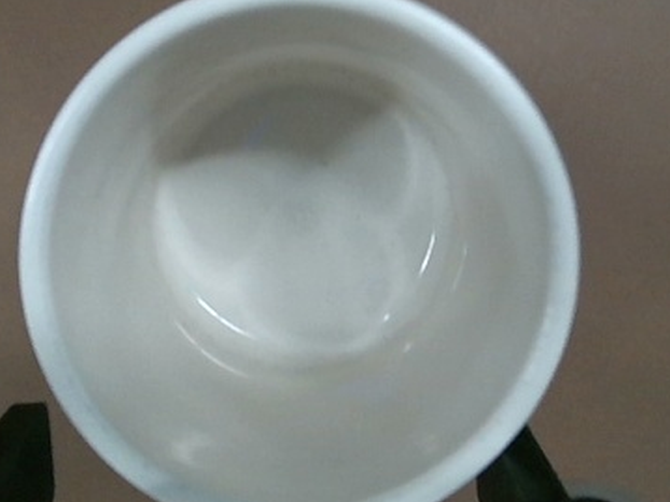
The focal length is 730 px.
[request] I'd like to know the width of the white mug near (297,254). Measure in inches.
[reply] ~3.9 in
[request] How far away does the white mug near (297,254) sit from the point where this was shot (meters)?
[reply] ~0.187 m
